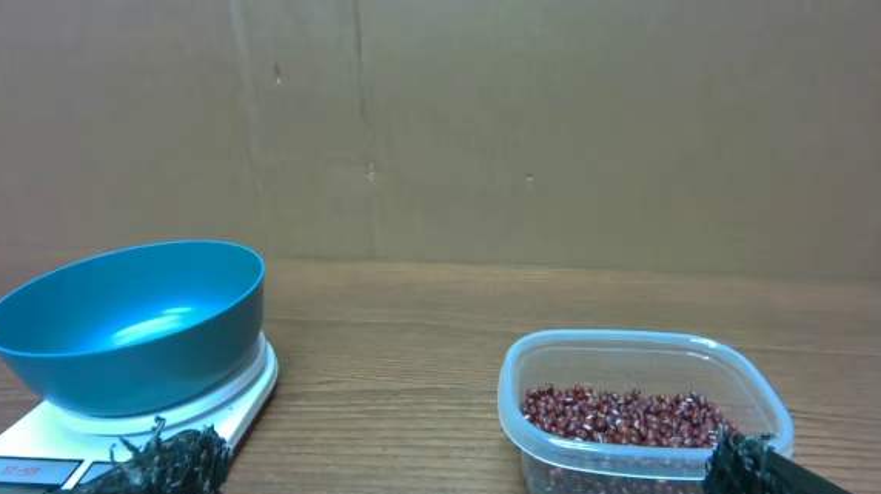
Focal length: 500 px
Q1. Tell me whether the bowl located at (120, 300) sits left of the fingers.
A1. Yes

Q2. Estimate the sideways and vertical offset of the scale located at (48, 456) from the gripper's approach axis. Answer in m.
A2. 0.266 metres left, 0.162 metres down

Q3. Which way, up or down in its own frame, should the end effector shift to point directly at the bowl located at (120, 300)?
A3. Down

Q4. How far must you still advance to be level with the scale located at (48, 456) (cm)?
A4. 16.2 centimetres

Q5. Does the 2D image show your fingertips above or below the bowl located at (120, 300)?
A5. Below

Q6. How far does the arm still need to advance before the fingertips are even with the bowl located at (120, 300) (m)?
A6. 0.282 metres

